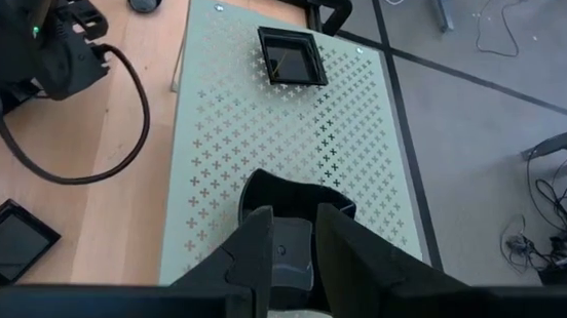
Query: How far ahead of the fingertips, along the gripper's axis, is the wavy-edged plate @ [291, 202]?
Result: About 128 millimeters along the axis.
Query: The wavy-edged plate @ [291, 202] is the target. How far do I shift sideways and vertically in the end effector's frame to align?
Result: Shift 13 millimeters to the right and 61 millimeters down.
